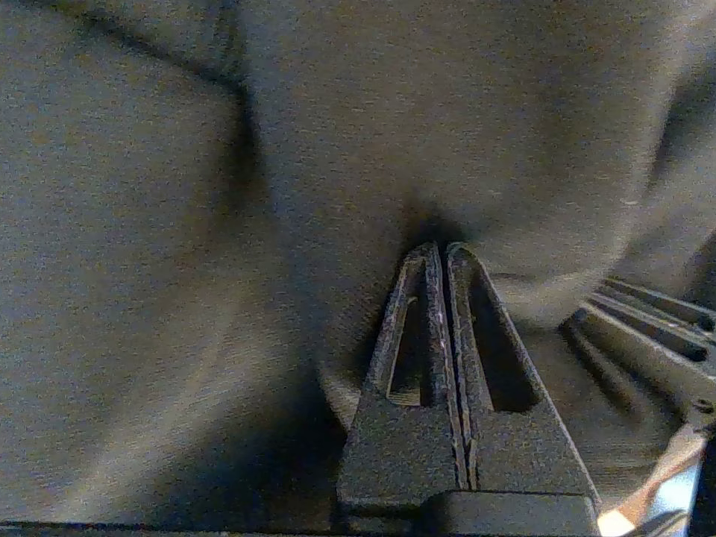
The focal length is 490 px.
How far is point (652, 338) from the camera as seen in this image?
0.512 feet

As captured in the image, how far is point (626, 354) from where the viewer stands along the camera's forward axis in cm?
16.4

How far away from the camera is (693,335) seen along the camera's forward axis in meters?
0.150

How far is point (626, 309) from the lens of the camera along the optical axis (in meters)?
0.161

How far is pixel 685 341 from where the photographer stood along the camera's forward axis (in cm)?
14.8
